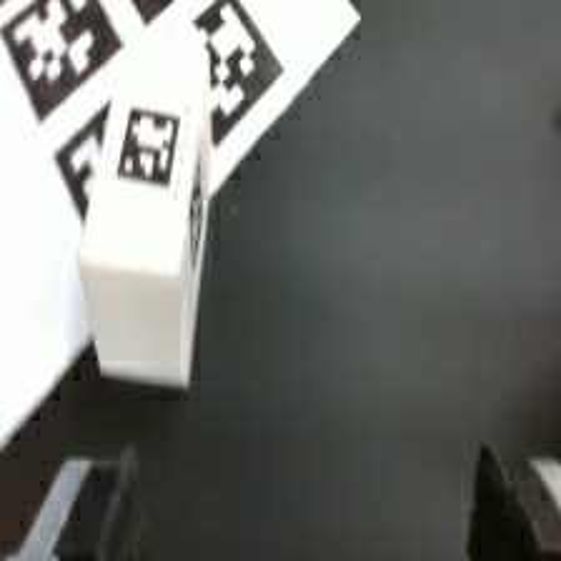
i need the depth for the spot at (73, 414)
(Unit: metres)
roughly 0.157 metres

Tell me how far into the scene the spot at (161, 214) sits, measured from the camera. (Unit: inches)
roughly 5.7 inches

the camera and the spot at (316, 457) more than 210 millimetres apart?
nope

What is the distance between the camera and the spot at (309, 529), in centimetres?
roughly 14.9 centimetres

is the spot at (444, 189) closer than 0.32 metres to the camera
yep

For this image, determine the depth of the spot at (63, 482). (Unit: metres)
roughly 0.075 metres

